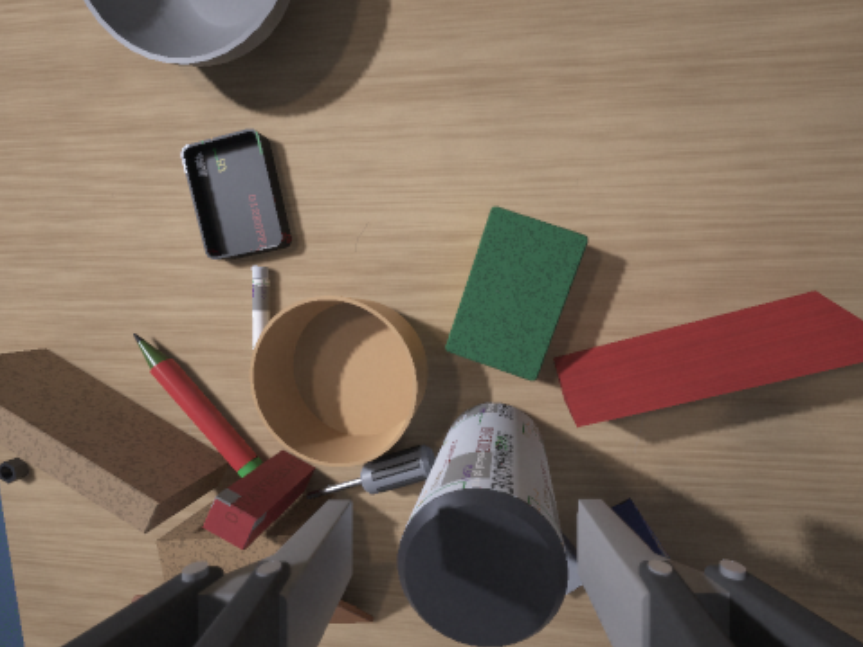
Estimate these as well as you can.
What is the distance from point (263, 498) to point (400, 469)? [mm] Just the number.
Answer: 82
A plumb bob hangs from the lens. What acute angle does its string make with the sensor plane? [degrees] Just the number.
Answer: 77
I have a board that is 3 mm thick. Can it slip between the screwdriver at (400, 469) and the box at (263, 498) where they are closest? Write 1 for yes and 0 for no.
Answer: 1
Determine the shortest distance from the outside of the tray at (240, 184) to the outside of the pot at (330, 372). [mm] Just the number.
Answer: 46
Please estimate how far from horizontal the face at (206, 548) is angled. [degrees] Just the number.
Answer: 1
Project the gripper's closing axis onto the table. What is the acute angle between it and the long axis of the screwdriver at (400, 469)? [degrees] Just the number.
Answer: 20
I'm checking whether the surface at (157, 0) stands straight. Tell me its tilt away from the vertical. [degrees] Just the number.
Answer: 52
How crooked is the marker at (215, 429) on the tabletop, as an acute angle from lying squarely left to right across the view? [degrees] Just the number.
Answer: 49
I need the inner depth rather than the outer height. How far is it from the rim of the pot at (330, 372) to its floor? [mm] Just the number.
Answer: 39
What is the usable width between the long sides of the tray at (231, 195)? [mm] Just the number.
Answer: 53
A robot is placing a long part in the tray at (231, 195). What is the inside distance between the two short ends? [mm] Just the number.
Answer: 71
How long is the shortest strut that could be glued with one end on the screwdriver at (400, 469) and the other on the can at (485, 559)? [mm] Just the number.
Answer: 8
